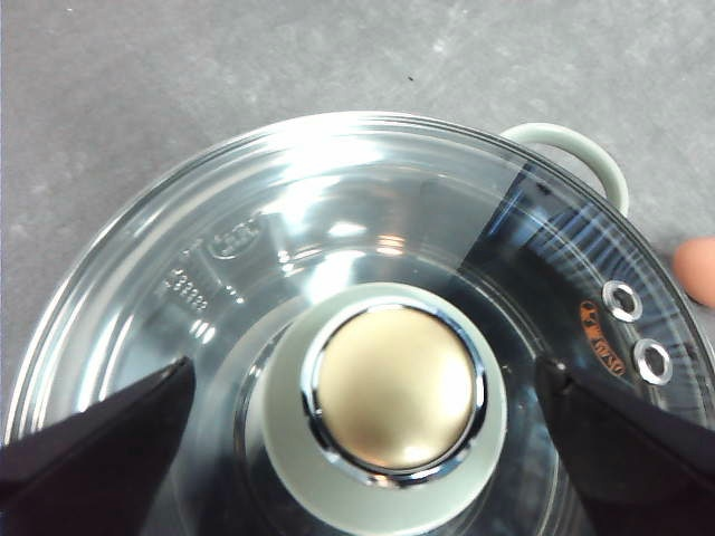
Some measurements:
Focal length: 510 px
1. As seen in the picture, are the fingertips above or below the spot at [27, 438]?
Above.
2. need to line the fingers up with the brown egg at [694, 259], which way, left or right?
right
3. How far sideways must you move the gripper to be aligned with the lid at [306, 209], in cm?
left 2.7
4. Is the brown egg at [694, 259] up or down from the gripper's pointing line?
down
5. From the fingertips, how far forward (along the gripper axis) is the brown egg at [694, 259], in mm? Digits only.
189
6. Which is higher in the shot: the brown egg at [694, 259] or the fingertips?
The brown egg at [694, 259].
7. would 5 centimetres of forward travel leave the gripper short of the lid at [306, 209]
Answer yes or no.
Yes.
